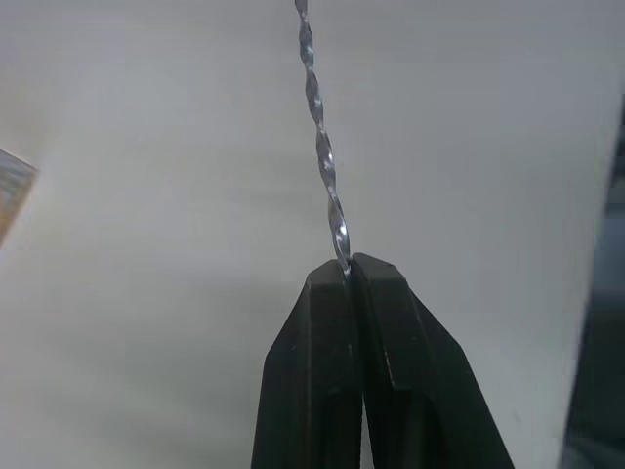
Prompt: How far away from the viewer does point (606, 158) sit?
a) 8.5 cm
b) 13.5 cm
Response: b

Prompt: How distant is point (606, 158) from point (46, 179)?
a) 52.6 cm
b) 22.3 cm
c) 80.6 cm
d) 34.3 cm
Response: b

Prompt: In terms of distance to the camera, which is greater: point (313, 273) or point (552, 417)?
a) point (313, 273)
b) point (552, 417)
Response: b

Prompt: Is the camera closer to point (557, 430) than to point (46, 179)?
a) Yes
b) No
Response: a

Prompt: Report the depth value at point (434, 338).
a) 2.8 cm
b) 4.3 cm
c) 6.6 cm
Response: c

